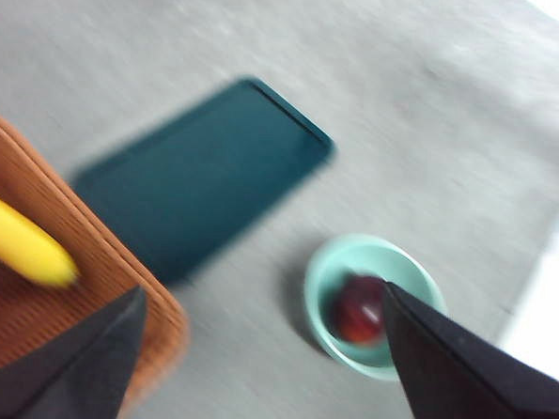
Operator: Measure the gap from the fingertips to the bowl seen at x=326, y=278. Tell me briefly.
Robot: Estimated at 293mm.
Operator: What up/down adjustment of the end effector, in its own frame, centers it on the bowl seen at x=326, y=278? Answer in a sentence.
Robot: The gripper should go 146mm down.
